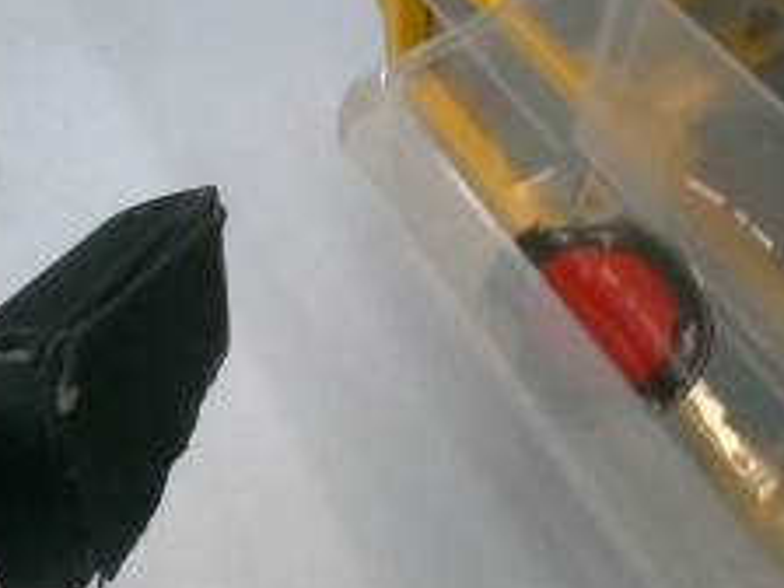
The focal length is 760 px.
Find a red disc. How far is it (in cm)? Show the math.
Location: (607, 281)
Edge pixels: (579, 249), (664, 355)
Size in pixels = √((664 − 579)² + (355 − 249)²) = 136 px
Actual size ≈ 3.7 cm
Depth = focal length × actual size / size in pixels = 760 × 3.7 / 136 = 20.7 cm
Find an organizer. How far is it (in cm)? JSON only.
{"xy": [771, 40], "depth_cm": 19.1}
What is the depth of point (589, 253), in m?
0.216
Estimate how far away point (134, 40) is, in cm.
42.1
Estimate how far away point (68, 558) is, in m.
0.067
